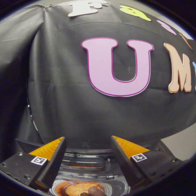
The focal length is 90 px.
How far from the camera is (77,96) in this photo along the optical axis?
14.88 inches

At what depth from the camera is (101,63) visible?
1.115 ft

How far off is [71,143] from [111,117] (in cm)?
27.0

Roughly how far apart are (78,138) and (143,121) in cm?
35.2

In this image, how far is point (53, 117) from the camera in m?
0.36

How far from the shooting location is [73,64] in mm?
347

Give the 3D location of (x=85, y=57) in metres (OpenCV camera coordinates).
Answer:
(-0.047, -0.198, 0.338)

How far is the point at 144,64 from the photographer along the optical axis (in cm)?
31.8

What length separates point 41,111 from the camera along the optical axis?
0.30 m

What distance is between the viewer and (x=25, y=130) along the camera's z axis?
273mm

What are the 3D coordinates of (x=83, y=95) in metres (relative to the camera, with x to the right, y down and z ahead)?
(-0.063, -0.014, 0.378)

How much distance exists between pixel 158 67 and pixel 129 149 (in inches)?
15.85

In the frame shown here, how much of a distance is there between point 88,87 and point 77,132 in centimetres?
26.1

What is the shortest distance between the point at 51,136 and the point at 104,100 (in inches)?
12.61

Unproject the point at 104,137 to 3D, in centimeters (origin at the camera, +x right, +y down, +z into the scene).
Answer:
(3.7, 23.4, 42.4)

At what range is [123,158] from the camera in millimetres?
75

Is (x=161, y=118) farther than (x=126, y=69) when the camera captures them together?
Yes

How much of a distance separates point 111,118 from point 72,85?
244mm

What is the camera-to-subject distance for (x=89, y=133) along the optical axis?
16.40 inches

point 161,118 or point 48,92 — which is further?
point 161,118
